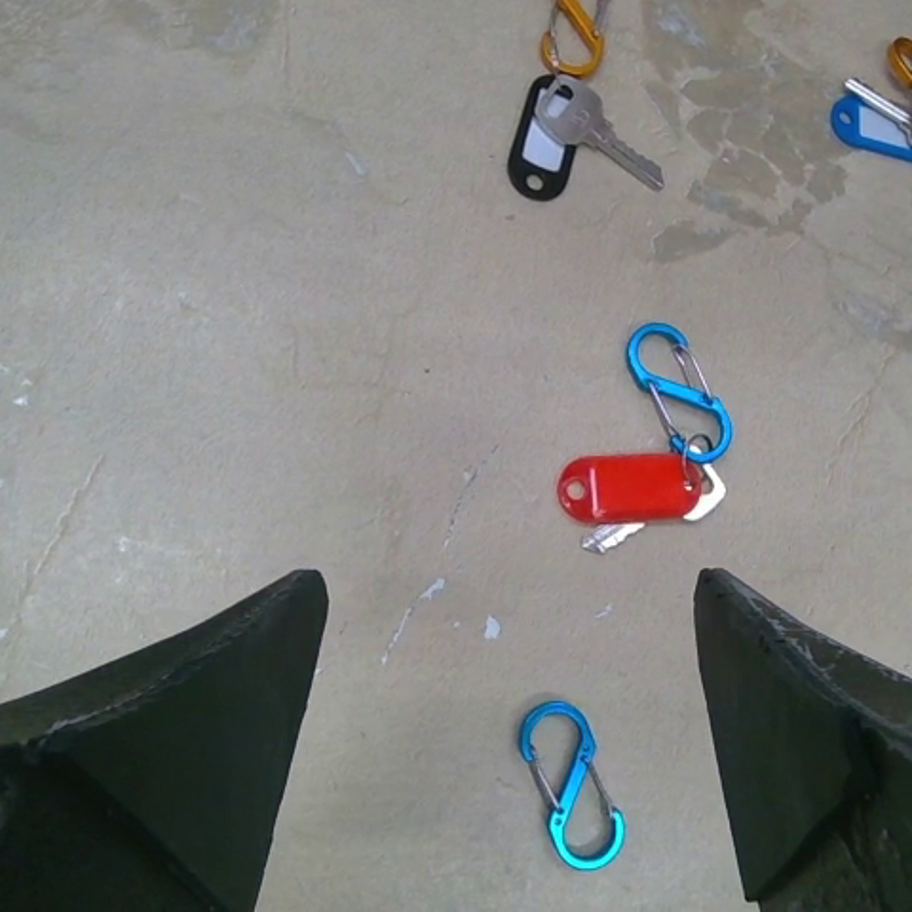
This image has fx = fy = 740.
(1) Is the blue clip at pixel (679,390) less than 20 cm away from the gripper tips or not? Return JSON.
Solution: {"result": true}
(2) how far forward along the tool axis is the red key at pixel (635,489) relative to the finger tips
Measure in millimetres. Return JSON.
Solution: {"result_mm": 76}
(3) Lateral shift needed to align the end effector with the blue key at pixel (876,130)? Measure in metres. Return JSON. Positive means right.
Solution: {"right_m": 0.142}
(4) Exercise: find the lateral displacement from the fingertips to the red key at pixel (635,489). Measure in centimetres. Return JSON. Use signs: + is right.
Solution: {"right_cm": 3.7}
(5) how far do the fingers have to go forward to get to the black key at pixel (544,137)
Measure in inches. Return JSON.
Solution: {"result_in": 7.0}
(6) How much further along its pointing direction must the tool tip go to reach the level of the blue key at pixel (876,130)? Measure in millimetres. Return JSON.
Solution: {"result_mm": 216}
